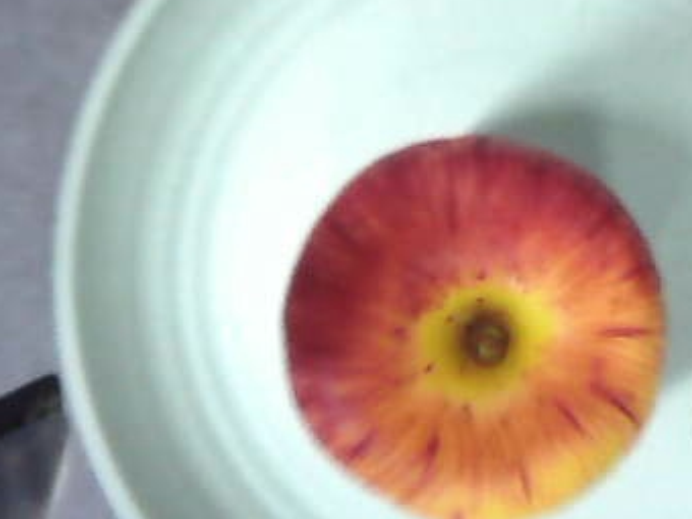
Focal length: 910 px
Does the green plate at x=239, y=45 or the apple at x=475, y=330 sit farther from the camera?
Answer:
the green plate
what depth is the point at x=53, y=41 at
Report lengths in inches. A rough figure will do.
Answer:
9 in
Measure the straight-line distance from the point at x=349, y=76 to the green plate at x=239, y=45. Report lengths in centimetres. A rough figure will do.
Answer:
3 cm
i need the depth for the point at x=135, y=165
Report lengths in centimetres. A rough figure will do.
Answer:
22 cm
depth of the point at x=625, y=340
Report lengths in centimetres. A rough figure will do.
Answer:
15 cm
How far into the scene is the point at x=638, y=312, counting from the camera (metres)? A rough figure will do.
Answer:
0.15 m
